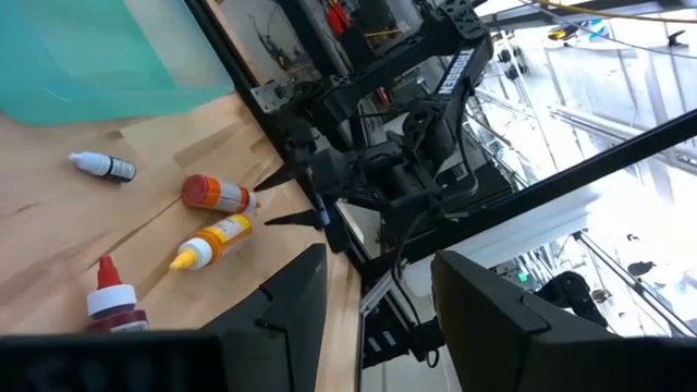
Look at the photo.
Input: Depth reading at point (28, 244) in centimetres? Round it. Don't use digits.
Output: twenty-two centimetres
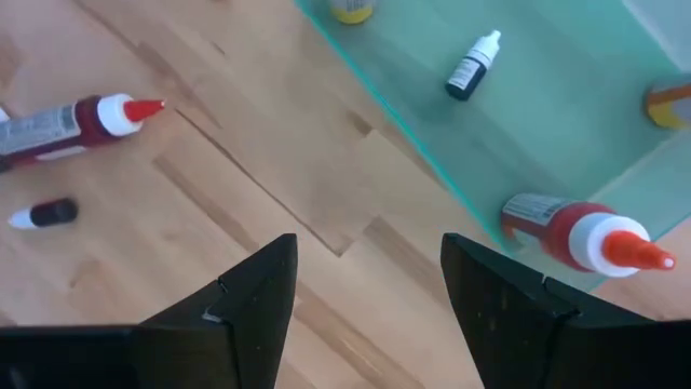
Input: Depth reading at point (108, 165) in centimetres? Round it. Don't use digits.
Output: twenty-seven centimetres
